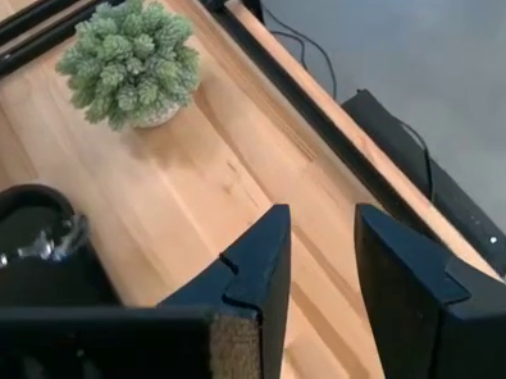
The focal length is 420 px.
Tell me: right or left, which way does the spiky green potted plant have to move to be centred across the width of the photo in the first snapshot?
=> right
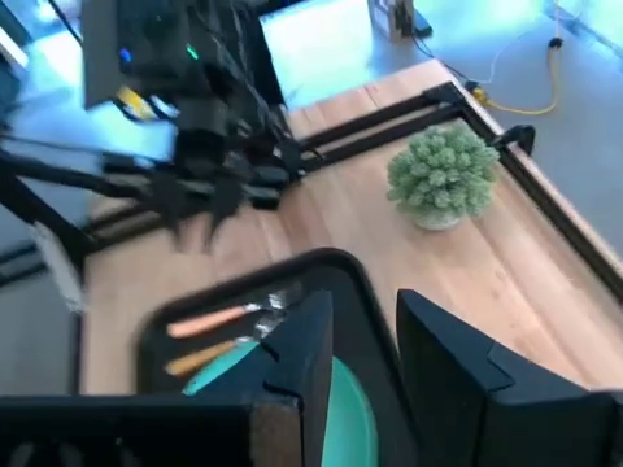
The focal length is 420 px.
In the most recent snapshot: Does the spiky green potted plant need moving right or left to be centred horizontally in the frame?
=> left
